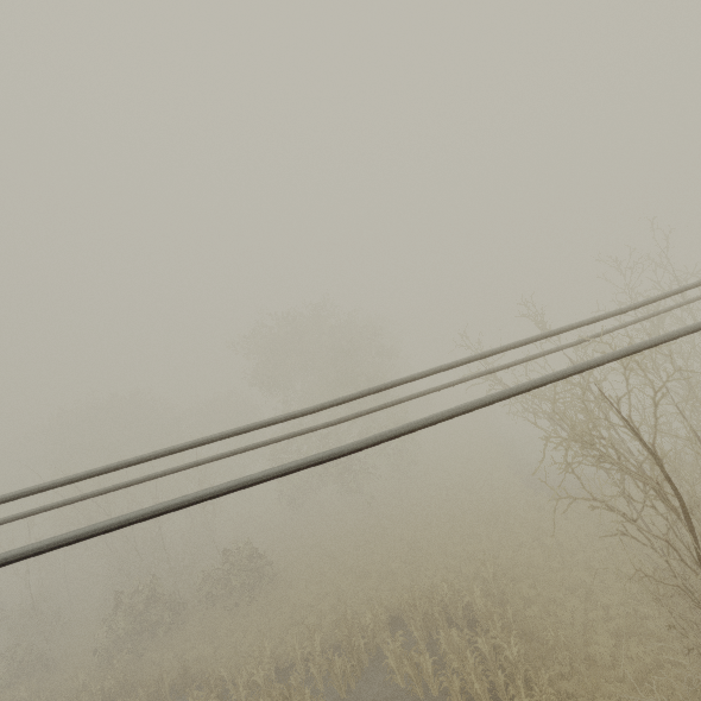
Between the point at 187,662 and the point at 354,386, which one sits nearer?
the point at 187,662

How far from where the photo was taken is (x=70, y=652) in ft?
82.3

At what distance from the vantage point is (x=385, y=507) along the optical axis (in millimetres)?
30784

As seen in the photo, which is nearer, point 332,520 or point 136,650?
point 136,650

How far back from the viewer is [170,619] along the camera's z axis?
22.6 meters

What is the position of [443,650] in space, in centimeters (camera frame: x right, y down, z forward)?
(369, 1190, 1502)

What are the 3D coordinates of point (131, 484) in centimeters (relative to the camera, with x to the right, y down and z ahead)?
(-267, 166, 471)

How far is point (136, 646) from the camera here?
74.8 feet

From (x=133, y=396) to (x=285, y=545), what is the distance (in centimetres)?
2623

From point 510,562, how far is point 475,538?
10.8 ft

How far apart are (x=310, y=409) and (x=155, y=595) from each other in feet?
85.2

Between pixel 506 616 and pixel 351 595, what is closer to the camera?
pixel 506 616

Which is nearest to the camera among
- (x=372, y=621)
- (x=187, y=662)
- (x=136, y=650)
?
(x=372, y=621)

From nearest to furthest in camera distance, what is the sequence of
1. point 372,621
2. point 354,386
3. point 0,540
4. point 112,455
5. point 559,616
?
point 559,616 < point 372,621 < point 354,386 < point 112,455 < point 0,540

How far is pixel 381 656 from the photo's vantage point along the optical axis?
15876 mm

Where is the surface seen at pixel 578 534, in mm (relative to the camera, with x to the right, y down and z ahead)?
(11020, 8992, 18298)

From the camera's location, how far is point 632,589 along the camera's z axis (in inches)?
548

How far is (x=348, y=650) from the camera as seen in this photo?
15.1 metres

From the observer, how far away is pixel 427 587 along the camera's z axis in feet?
60.9

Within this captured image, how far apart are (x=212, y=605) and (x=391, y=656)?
1568cm
